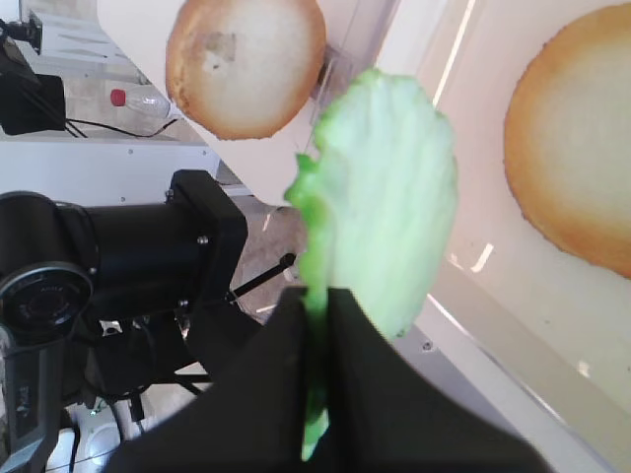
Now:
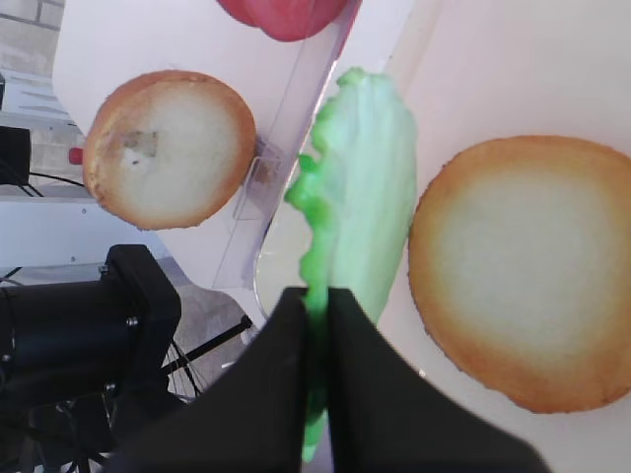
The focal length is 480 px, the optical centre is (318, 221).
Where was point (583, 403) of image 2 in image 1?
out of view
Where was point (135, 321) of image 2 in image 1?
[206, 240]
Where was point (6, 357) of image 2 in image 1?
[92, 270]
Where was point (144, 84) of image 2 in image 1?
out of view
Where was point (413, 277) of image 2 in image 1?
[509, 163]
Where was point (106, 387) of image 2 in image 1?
[180, 303]
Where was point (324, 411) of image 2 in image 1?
on the gripper
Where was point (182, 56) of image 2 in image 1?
out of view
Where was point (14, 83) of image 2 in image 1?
[51, 26]
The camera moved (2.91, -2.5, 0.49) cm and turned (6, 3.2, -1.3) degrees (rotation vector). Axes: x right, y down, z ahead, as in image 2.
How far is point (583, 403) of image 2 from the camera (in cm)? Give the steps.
In image 1: out of view, so can't triangulate
Estimated depth ~ 16.0 cm
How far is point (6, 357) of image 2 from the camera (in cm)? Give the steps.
In image 1: (92, 270)
Lens distortion: small
Corrected for the turn = (92, 270) rotated by (-6, -3.2, 1.3) degrees = (53, 318)
Disparity in x = 53 - 6 = 47 px
Pixels from centre = 53 - 318 = -265 px
Depth = (focal length * move right - pixels from centre * move ahead) / disparity = (480 * 2.91 - (-265) * 0.49) / 47 = (1396.8 - (-129.85)) / 47 = 1526.65 / 47 = 32.5 cm
